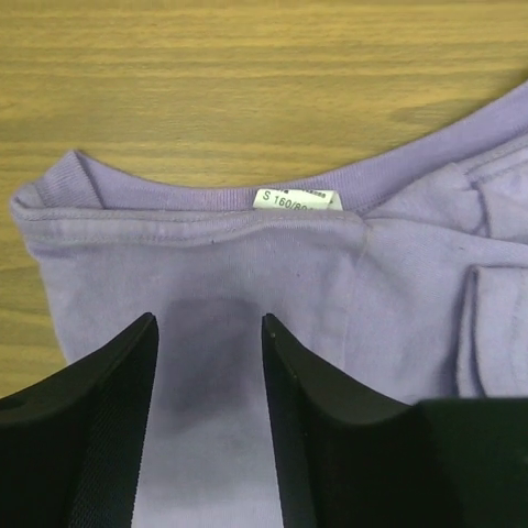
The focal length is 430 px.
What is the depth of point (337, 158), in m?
0.152
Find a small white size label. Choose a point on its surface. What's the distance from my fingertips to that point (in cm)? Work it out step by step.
Where the fingertips would meet: pixel (208, 317), depth ≈ 14.9 cm
Small white size label: pixel (270, 198), depth ≈ 15.3 cm
Ahead = object depth - fingertip depth = 15.3 - 14.9 = 0.4 cm
Right of the fingertips ≈ 2.2 cm
Down from the fingertips ≈ -4.2 cm
Straight-line distance = sqrt(ahead^2 + right^2 + down^2) = sqrt(0.4^2 + 2.2^2 + (-4.2)^2) = 4.8 cm
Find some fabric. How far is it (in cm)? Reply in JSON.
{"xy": [431, 288], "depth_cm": 15.2}
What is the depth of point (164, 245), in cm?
15.8
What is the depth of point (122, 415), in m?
0.094
